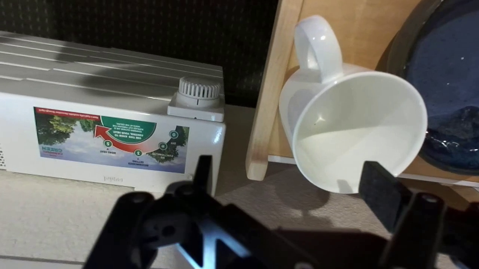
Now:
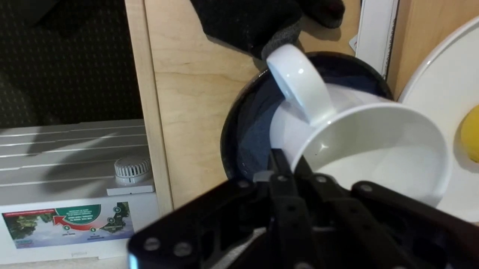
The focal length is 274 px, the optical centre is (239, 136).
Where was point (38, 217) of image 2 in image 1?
[77, 122]
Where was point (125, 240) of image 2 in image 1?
[172, 174]
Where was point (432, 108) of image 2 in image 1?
out of view
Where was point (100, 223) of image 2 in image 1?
[149, 147]
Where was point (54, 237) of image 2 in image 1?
[89, 151]
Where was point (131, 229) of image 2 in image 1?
[182, 163]
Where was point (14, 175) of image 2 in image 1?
[45, 74]
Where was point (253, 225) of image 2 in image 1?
on the gripper
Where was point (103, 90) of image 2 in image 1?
[138, 22]
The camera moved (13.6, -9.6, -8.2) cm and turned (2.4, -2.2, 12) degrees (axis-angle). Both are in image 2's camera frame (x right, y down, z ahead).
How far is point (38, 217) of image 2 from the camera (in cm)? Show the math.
Same point in image 1: (77, 122)
Lens distortion: small
With the camera's turn undone = (77, 122) rotated by (-2.4, 2.2, -12) degrees = (92, 166)
Parallax in x = 92 - 38 = 54 px
Pixels from centre = 92 - 239 = -147 px
Depth = (focal length * move right - pixels from centre * move ahead) / parallax = (274 * 13.6 - (-147) * (-8.2)) / 54 = (3726.4 - 1205.4) / 54 = 2521 / 54 = 46.7 cm
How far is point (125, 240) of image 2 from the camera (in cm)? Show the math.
Same point in image 1: (172, 174)
Lens distortion: small
With the camera's turn undone = (172, 174) rotated by (-2.4, 2.2, -12) degrees = (193, 197)
Parallax in x = 193 - 125 = 68 px
Pixels from centre = 193 - 239 = -46 px
Depth = (focal length * move right - pixels from centre * move ahead) / parallax = (274 * 13.6 - (-46) * (-8.2)) / 68 = (3726.4 - 377.2) / 68 = 3349.2 / 68 = 49.3 cm
